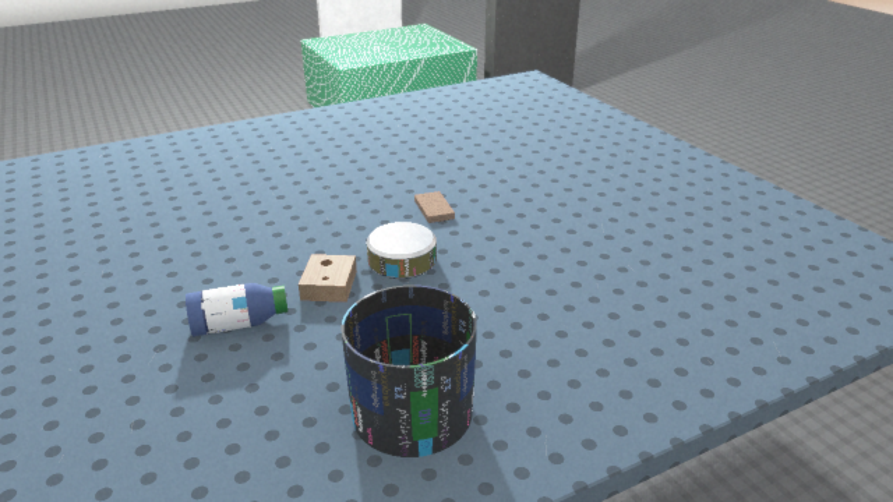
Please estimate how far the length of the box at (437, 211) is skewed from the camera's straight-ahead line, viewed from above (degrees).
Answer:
18
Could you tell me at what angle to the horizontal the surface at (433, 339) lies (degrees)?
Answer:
89
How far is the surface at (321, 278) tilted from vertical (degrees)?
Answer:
89
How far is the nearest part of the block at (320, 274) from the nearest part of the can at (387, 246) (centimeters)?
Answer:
1.6
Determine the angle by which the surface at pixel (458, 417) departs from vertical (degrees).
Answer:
2
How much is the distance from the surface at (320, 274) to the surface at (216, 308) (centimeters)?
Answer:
12.9
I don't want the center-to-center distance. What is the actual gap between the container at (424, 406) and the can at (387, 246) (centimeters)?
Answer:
16.3
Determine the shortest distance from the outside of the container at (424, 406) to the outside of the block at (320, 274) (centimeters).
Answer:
13.7
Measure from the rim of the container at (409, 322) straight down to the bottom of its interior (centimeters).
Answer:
10.0
